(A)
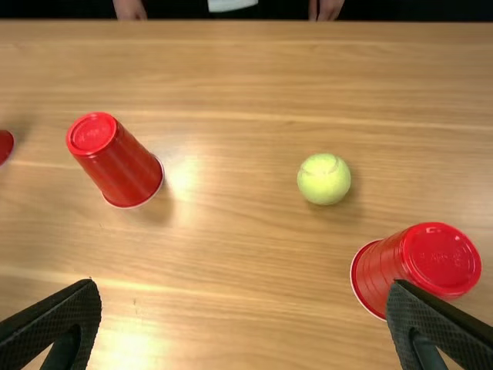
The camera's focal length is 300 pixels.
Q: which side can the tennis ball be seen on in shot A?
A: Right
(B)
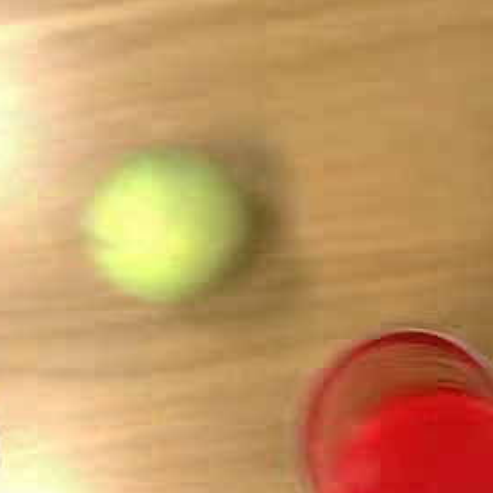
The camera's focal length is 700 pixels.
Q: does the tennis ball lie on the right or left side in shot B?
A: Left
